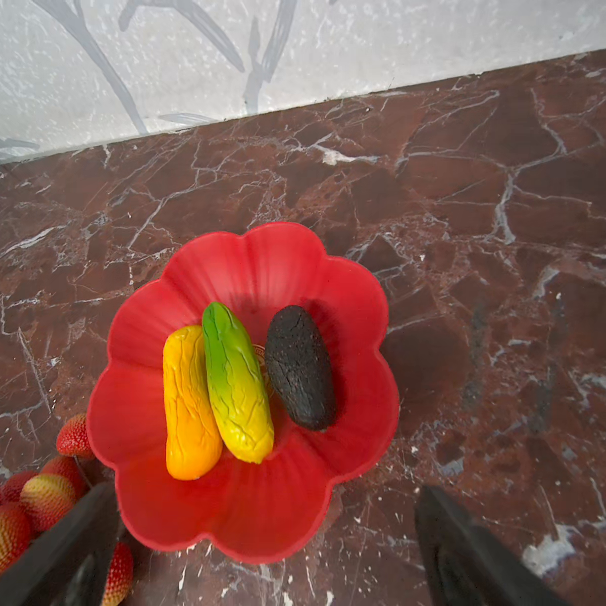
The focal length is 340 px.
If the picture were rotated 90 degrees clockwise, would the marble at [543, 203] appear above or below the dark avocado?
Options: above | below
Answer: below
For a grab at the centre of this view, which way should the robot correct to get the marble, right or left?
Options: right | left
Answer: right
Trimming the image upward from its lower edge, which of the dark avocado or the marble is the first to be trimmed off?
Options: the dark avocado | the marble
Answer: the dark avocado
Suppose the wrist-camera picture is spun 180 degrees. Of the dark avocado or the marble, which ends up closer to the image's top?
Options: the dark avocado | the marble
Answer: the dark avocado
